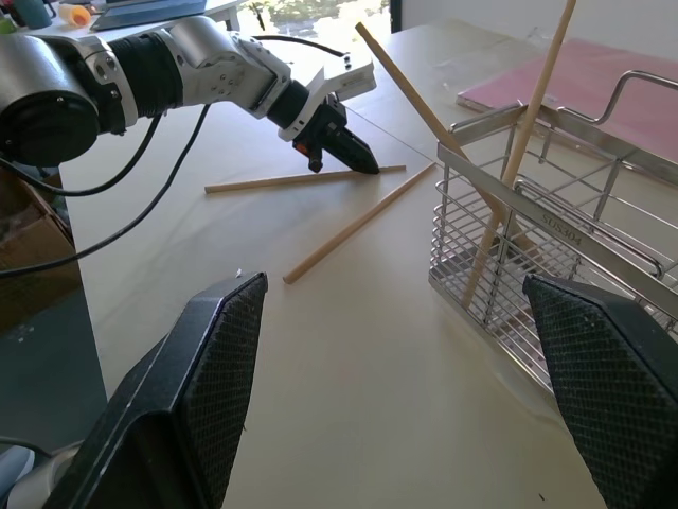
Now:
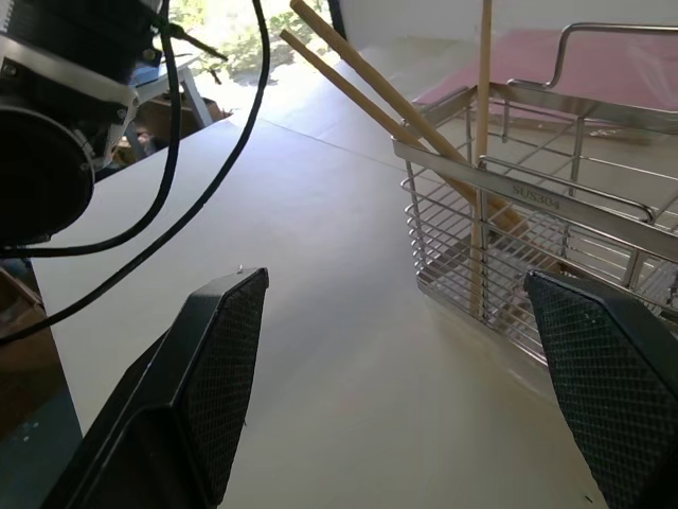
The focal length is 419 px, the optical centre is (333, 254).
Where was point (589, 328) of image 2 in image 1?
on the gripper
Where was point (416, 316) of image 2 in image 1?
[421, 307]
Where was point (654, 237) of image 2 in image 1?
[658, 290]
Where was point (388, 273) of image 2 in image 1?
[402, 260]
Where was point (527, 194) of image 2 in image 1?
[554, 225]
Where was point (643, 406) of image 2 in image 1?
on the gripper
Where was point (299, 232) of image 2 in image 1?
[323, 203]
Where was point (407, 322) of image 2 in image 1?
[411, 311]
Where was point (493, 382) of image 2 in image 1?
[479, 381]
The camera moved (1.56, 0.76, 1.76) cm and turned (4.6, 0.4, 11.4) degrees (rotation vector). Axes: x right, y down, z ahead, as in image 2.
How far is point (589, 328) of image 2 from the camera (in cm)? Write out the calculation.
Match in image 1: it moves with the camera, so can't triangulate
Depth ~ 7.5 cm
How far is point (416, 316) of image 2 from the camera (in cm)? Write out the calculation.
Match in image 1: (421, 307)
Lens distortion: small
With the camera's turn undone = (421, 307) rotated by (-4.6, -0.4, -11.4) degrees = (431, 323)
Parallax in x = 431 - 416 = 15 px
Pixels from centre = 431 - 333 = 98 px
Depth = (focal length * move right - pixels from centre * move ahead) / parallax = (419 * 1.56 - 98 * 1.76) / 15 = (653.64 - 172.48) / 15 = 481.16 / 15 = 32.1 cm
